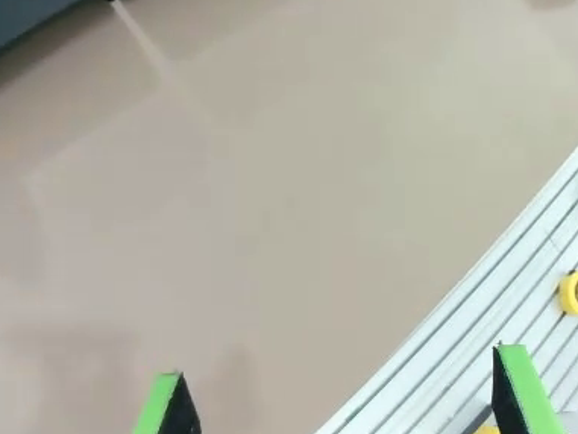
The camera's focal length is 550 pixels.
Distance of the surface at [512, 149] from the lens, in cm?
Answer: 50.1
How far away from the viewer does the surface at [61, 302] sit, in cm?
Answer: 36.4
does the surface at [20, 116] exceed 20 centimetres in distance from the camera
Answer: Yes
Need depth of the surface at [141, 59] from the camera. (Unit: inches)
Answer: 16.2
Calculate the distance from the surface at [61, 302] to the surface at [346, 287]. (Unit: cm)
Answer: 21.5
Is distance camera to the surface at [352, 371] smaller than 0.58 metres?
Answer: Yes
